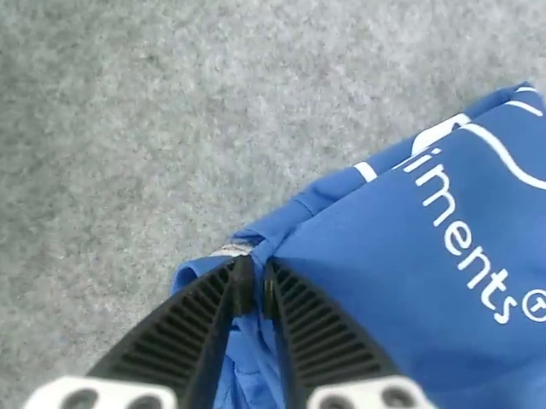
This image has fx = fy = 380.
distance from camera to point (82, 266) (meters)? Roughly 0.16 m
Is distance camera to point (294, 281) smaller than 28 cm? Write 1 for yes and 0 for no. 1
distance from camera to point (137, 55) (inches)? Roughly 6 in
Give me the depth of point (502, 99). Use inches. Roughly 7 in
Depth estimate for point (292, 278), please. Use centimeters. Roughly 12 cm
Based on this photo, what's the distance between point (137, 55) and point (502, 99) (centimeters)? Roughly 16 cm
